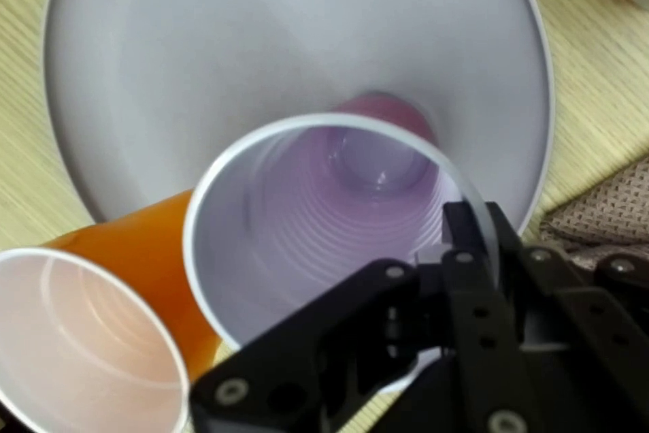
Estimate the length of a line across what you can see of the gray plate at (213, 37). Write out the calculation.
True size ≈ 26.4 cm
Edges: (45, 84), (551, 84)
Size in pixels = 551 - 45 = 506 px
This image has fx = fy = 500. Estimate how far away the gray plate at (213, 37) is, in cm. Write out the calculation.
Distance from the camera = focal length × true size / size in pixels = 500 × 26.4 / 506 = 26.1 cm
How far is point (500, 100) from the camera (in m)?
0.232
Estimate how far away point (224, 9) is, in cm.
24.6
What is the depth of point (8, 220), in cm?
31.9
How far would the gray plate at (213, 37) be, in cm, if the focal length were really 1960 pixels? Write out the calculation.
Distance from the camera = focal length × true size / size in pixels = 1960 × 26.4 / 506 = 102.3 cm
